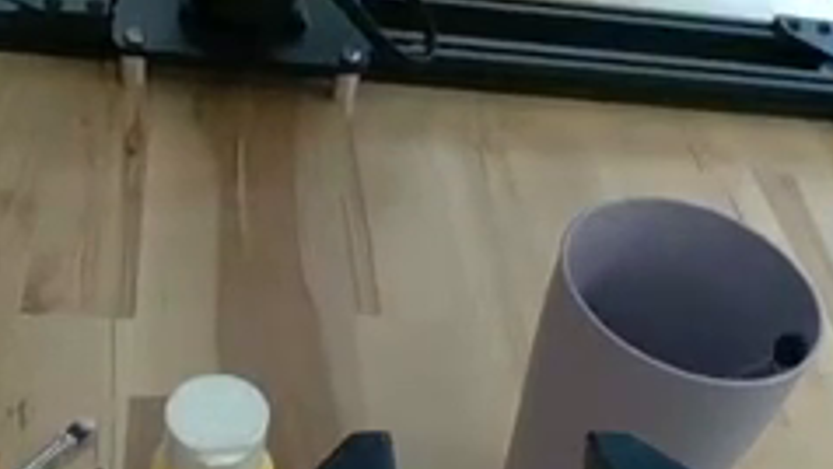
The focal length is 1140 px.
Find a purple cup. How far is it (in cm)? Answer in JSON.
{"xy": [680, 327], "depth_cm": 36.3}
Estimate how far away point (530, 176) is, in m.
0.56
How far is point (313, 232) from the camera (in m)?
0.50
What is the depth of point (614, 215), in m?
0.34
